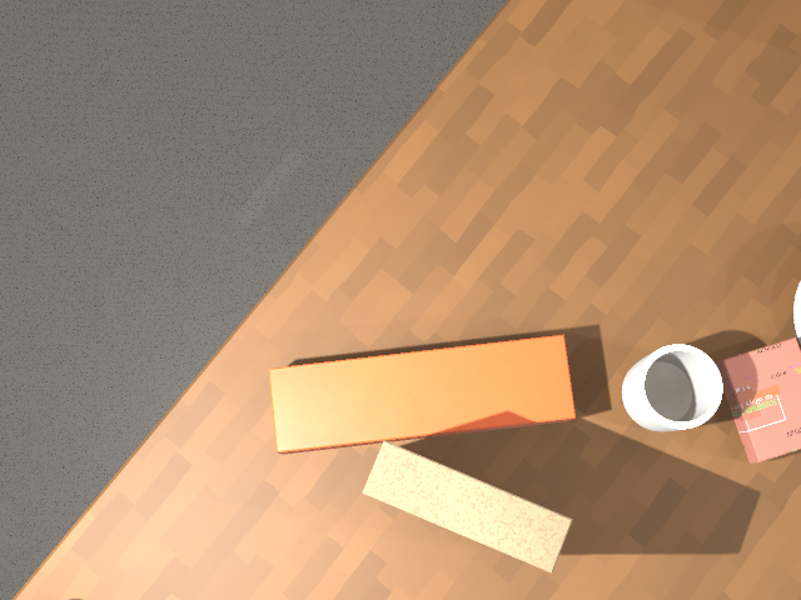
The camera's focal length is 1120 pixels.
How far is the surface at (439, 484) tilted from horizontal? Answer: Approx. 0 deg.
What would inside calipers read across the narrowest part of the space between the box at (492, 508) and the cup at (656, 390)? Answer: Approx. 80 mm.
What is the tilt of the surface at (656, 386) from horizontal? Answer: Approx. 0 deg.
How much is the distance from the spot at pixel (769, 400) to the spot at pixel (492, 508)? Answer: Approx. 221 mm.
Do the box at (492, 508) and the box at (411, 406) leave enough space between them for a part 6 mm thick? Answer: No.
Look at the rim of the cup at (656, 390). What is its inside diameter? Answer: Approx. 40 mm.
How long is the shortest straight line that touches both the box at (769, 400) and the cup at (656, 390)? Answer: Approx. 14 mm.
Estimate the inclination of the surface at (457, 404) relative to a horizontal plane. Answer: Approx. 0 deg.
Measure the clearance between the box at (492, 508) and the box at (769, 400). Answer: Approx. 131 mm.
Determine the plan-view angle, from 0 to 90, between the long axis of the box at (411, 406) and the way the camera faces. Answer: Approx. 83 deg.
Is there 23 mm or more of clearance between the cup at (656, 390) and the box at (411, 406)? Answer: Yes.
